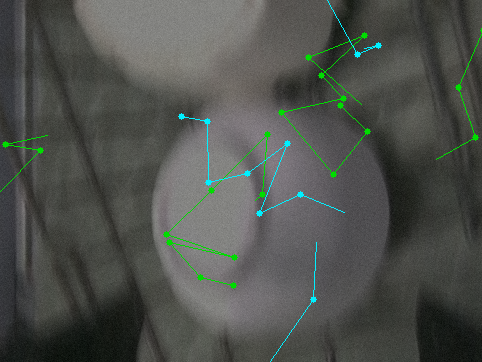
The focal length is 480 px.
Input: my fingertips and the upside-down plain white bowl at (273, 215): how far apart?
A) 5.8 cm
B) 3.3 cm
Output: B)
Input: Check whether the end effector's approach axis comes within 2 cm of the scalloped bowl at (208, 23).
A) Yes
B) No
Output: B)
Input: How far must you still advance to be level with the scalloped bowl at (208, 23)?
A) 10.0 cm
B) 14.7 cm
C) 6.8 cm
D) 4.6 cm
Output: A)
